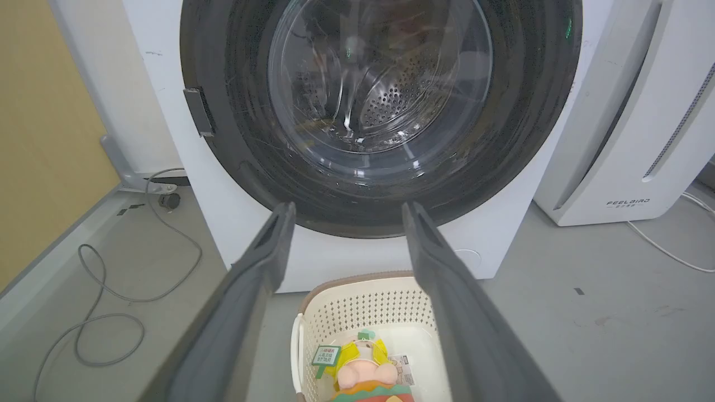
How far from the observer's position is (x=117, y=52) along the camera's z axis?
2.503 feet

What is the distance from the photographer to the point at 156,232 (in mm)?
849

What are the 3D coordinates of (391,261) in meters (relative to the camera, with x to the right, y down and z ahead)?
(0.080, 0.142, 0.574)

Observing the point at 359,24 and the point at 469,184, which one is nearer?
the point at 359,24

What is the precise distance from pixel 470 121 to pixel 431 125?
64mm

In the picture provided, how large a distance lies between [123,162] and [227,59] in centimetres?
90.1

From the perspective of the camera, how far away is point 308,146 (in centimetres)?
43.6

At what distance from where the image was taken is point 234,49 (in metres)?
0.321

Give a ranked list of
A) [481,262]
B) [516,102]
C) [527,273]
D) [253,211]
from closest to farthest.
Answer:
[516,102] → [253,211] → [481,262] → [527,273]

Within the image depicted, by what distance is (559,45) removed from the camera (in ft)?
1.014

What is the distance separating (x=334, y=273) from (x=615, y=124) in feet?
2.464

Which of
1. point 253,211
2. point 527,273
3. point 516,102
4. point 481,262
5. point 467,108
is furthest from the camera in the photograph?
point 527,273

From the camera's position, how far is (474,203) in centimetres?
44.0

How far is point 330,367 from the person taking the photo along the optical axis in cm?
46.1

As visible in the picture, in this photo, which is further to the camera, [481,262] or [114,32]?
[114,32]

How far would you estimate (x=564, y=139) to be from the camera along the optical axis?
749 millimetres

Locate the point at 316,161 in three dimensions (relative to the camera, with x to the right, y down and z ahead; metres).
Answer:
(-0.061, -0.053, 0.445)

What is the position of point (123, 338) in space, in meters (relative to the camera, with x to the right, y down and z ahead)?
(-0.503, 0.317, 0.573)

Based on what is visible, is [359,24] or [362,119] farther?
[362,119]

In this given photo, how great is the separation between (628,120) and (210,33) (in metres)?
0.836

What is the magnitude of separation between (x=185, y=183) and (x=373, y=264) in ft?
2.770

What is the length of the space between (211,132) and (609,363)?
824 mm

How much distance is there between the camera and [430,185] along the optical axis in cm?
43.2
